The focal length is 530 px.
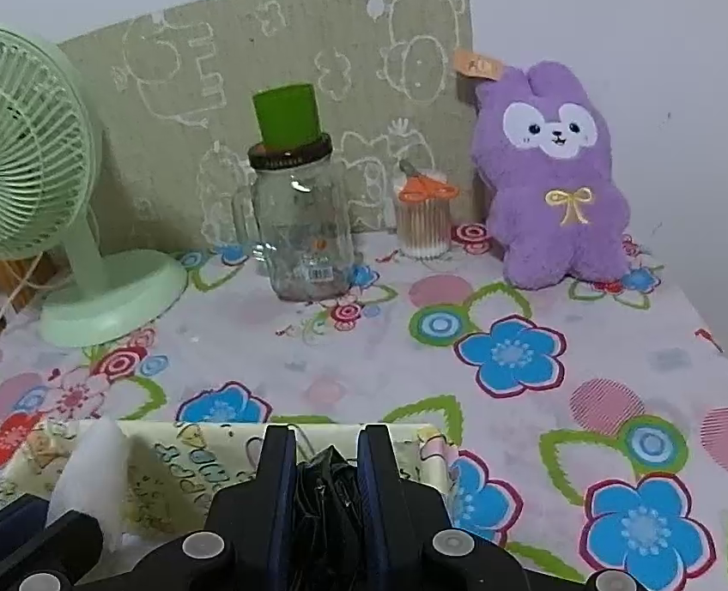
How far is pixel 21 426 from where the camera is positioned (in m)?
0.367

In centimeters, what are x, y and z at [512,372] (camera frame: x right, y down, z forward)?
(10.6, 5.5, 36.6)

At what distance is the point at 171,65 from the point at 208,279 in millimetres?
239

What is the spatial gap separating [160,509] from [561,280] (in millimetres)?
379

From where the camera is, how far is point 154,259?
0.552 metres

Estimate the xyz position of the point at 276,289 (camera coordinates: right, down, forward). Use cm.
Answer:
(-8.0, -0.6, 48.2)

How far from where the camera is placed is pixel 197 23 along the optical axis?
0.480 m

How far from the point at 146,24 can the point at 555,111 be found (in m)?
0.426

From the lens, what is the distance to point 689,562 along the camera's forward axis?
0.215 metres

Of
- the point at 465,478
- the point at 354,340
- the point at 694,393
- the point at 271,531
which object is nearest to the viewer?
the point at 271,531

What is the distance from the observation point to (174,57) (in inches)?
19.63

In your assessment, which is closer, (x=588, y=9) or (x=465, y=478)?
(x=465, y=478)

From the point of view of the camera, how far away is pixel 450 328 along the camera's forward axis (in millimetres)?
421

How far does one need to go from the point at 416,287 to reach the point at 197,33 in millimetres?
347

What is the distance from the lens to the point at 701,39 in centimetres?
45.7

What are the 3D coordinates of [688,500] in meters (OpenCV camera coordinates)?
(0.191, 0.116, 0.248)

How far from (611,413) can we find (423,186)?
0.261m

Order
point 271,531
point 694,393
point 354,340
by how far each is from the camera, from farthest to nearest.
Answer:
point 354,340 → point 694,393 → point 271,531

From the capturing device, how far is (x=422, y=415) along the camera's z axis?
13.46 inches

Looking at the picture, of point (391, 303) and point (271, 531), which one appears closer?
point (271, 531)

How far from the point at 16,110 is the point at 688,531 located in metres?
0.516

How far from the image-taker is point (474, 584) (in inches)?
2.70
